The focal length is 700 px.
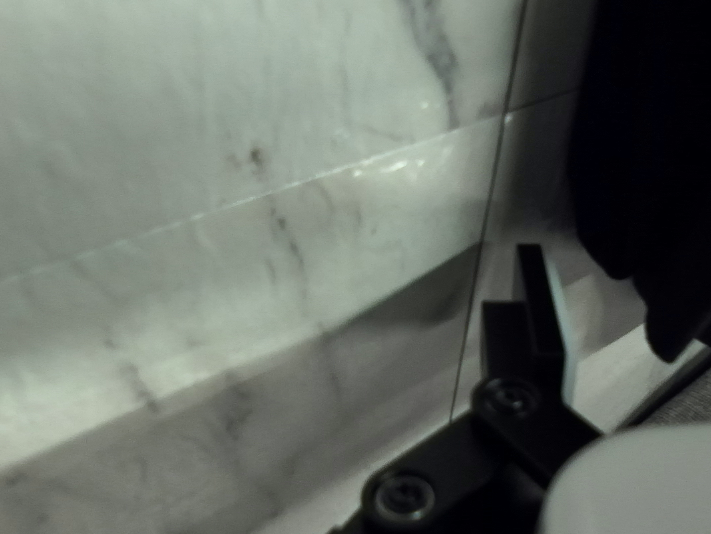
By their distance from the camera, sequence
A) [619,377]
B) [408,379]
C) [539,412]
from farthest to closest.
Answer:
[619,377], [408,379], [539,412]

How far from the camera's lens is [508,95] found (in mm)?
124

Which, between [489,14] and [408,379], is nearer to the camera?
[489,14]

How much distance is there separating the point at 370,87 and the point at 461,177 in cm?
3.2

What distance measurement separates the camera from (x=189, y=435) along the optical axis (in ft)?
0.425

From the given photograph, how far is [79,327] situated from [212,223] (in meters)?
0.023

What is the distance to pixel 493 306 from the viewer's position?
0.134m

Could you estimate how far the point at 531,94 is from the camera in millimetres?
127

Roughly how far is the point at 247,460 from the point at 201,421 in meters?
0.020

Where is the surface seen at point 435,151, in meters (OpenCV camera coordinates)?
(0.014, -0.020, 0.122)

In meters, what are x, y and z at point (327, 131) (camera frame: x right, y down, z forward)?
(-0.004, -0.020, 0.106)

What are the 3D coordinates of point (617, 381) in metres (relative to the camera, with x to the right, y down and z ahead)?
(0.098, 0.043, 0.254)

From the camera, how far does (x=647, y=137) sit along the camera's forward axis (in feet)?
0.408

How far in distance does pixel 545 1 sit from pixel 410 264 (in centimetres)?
5.3

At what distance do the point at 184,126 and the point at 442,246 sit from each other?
63mm

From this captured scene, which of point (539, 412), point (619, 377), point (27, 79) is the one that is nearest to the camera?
point (27, 79)

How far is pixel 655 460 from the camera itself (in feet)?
0.238

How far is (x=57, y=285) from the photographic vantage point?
0.317 ft

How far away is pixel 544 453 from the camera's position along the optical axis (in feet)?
0.306

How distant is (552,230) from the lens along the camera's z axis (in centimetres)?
16.0

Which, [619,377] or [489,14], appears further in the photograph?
[619,377]

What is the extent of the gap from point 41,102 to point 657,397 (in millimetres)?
286
